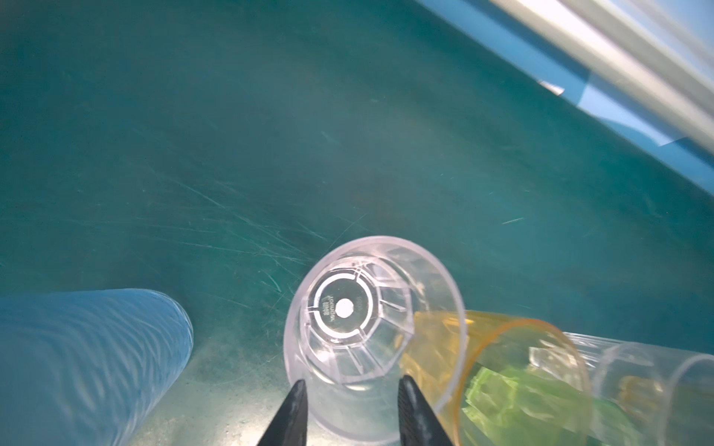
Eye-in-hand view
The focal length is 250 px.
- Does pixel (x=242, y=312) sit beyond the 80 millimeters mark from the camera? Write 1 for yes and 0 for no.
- 1
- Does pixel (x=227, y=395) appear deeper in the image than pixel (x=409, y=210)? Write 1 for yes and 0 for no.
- 0
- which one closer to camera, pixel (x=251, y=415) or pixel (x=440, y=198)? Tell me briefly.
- Should be pixel (x=251, y=415).
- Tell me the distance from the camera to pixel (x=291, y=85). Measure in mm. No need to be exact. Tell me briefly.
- Approximately 192 millimeters.
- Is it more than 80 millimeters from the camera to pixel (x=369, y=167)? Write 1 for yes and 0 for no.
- 1
